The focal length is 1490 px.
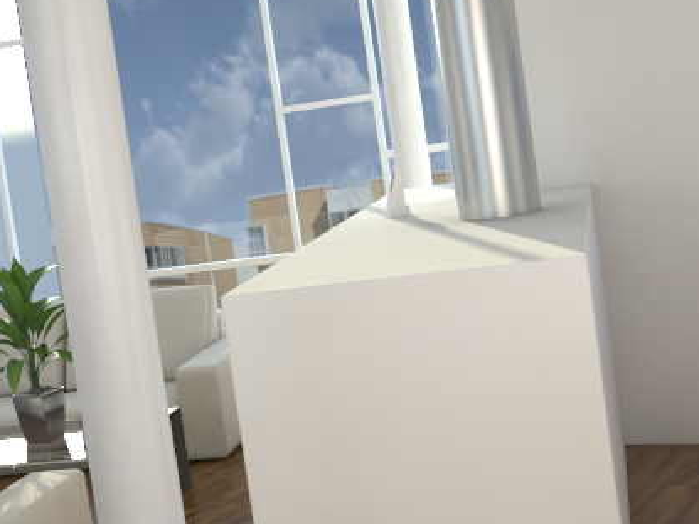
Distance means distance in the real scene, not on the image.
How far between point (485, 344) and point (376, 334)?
0.22 meters

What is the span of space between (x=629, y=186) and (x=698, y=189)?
0.21 m

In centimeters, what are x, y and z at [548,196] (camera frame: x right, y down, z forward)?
(59, -20, 453)

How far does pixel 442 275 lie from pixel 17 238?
524 centimetres

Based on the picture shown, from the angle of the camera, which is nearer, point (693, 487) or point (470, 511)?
point (470, 511)

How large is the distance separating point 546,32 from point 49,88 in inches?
105

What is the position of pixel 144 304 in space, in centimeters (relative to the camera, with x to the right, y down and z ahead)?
(-34, 7, 247)

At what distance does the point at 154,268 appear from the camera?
7.80 m

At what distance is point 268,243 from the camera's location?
768 cm

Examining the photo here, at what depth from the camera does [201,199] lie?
304 inches

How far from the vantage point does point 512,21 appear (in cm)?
404

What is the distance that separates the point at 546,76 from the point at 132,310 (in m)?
2.65

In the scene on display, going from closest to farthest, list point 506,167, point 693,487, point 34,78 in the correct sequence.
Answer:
point 34,78 < point 506,167 < point 693,487

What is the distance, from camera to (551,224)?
3678 millimetres

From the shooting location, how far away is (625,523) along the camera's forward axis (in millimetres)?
3515

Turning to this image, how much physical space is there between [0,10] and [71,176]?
5648 millimetres

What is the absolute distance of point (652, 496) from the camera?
4.29 metres

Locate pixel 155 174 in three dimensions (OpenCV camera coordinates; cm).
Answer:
(-101, -46, 773)

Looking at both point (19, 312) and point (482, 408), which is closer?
point (482, 408)

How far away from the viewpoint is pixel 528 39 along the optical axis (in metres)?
4.83

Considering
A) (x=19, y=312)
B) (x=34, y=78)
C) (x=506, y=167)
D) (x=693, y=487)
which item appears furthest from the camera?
(x=19, y=312)

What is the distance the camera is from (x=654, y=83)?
4.68 meters
